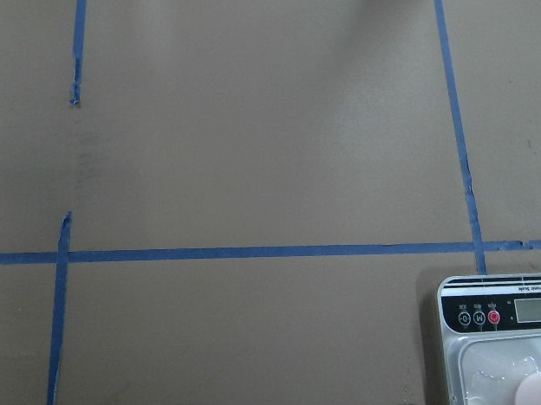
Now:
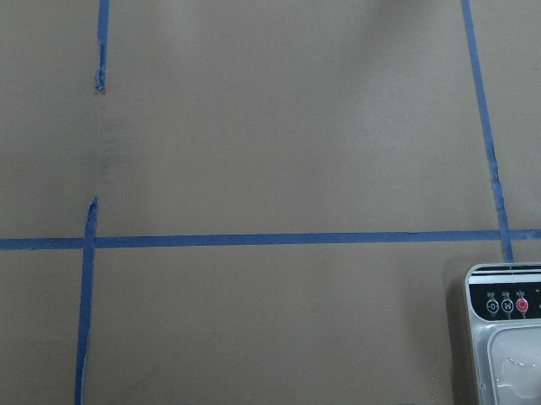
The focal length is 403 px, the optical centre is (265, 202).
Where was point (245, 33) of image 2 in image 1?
[222, 46]
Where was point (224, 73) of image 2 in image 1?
[200, 86]
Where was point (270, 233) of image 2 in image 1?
[245, 246]
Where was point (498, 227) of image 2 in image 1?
[471, 239]
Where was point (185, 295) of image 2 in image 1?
[159, 309]
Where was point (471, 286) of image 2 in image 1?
[443, 299]
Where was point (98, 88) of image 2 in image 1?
[73, 102]
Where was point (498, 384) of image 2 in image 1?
[469, 397]
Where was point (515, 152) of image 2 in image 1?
[489, 164]
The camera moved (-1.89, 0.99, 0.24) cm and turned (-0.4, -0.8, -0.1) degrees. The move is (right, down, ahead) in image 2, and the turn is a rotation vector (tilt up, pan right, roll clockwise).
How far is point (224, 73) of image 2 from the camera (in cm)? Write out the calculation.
In image 1: (200, 86)
Lens distortion: small
With the camera's turn undone = (200, 86) rotated by (0.4, 0.8, 0.1) degrees = (206, 83)
Shift in x = 206 - 224 = -18 px
Pixels from centre = 206 - 265 = -59 px
Depth = (focal length * move right - pixels from centre * move ahead) / shift = (403 * (-1.89) - (-59) * 0.24) / (-18) = (-761.67 - (-14.16)) / (-18) = -747.51 / (-18) = 41.5 cm
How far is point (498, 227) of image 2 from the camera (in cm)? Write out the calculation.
In image 1: (471, 239)
Lens distortion: small
With the camera's turn undone = (471, 239) rotated by (0.4, 0.8, 0.1) degrees = (478, 237)
Shift in x = 478 - 498 = -20 px
Pixels from centre = 478 - 265 = 213 px
Depth = (focal length * move right - pixels from centre * move ahead) / shift = (403 * (-1.89) - 213 * 0.24) / (-20) = (-761.67 - 51.12) / (-20) = -812.79 / (-20) = 40.6 cm
